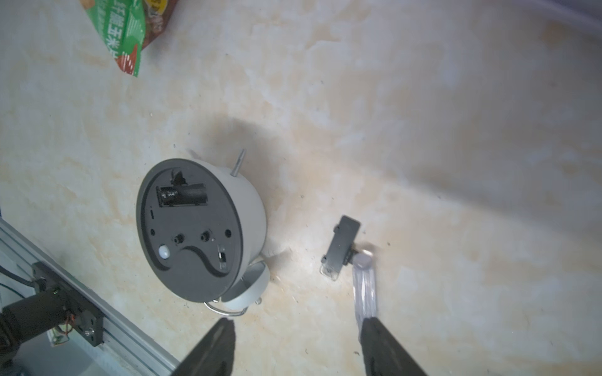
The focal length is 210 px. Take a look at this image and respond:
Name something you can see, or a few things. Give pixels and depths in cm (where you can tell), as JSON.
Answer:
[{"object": "clear-handled screwdriver", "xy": [363, 290]}, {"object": "small black cover", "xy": [342, 248], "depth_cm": 18.2}]

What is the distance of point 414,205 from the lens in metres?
0.16

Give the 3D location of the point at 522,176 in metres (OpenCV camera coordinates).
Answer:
(0.140, -0.014, 0.131)

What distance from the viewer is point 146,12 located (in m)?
0.17

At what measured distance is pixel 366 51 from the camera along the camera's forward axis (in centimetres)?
15.2

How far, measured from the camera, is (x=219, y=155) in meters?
0.22

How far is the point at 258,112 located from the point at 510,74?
6.94 inches

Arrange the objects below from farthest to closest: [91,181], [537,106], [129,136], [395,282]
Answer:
1. [91,181]
2. [129,136]
3. [395,282]
4. [537,106]

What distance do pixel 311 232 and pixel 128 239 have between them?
0.926ft

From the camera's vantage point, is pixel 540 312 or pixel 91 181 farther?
pixel 91 181

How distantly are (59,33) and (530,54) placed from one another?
0.50 meters

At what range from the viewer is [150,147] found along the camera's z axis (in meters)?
0.26

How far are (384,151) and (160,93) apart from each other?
243mm

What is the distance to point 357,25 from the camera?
15.1 cm

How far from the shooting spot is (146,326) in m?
0.33

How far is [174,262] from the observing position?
0.19 metres

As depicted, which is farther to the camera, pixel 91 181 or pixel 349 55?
pixel 91 181

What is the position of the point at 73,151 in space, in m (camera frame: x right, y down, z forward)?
(-0.340, -0.069, 0.318)
